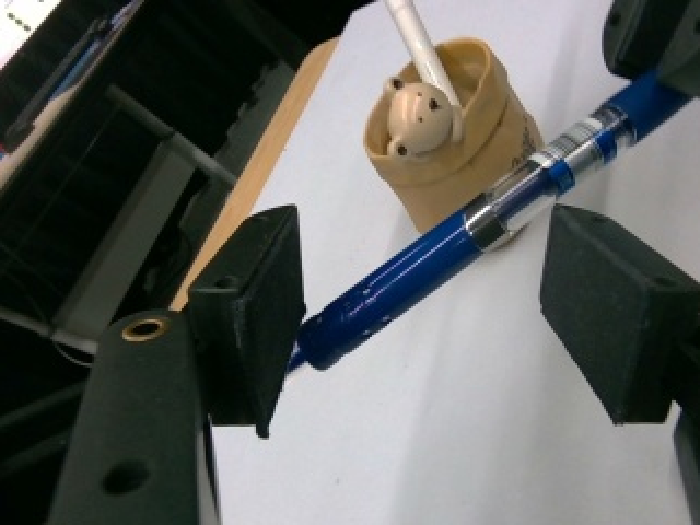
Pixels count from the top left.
### How far back from the lens is the surface at column 412, row 405? (in cm) Spell it out.
Twenty-four centimetres

### depth of the surface at column 31, row 379
(in cm) Spell it out.
One hundred fifty-six centimetres

### Is the surface at column 344, row 217 nearer the camera than the surface at column 202, row 226 is?
Yes

### i need the depth for the surface at column 222, row 49
(in cm) Spell it out.
Two hundred forty-five centimetres

### i need the depth for the surface at column 504, row 300
(in cm) Spell it out.
Twenty-three centimetres

### What's the as-the-crow-flies distance from the surface at column 202, row 226 to the surface at column 344, row 217? (in cm) Spell it out.
One hundred eighty-nine centimetres

